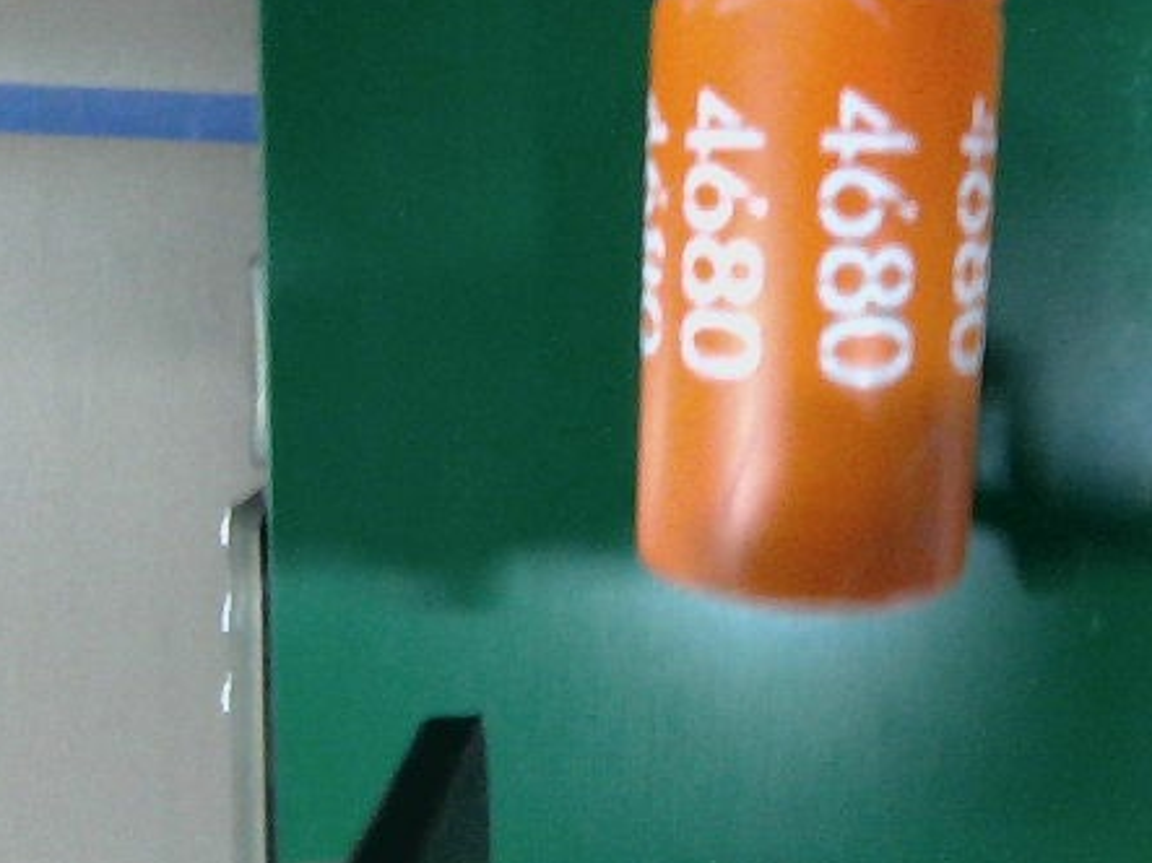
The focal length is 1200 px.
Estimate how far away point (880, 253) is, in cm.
14.4
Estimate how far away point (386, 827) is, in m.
0.120
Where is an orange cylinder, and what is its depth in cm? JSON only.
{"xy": [825, 84], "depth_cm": 14.1}
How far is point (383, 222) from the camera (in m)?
0.178
